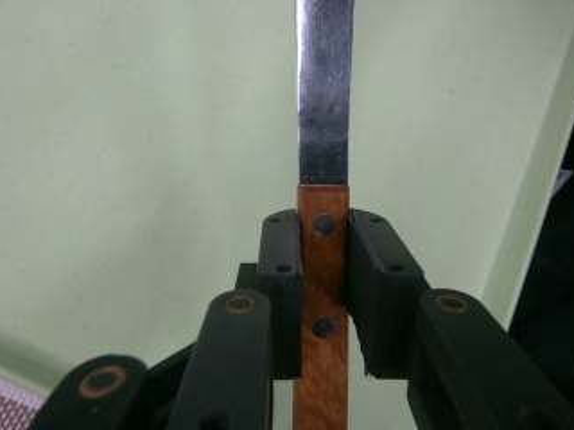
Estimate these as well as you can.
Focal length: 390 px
> Give a pixel on the tray, and its distance along the optical axis in mm. Not visible? Then just say 'None'.
(88, 162), 151 millimeters
> What distance is the brown handle from the camera at in mm? No need to be exact. Digits only. Not visible? Then just say 'None'.
95
> Point to the steel blade. Not visible? Then just say 'None'.
(323, 88)
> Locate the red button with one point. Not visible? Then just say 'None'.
None
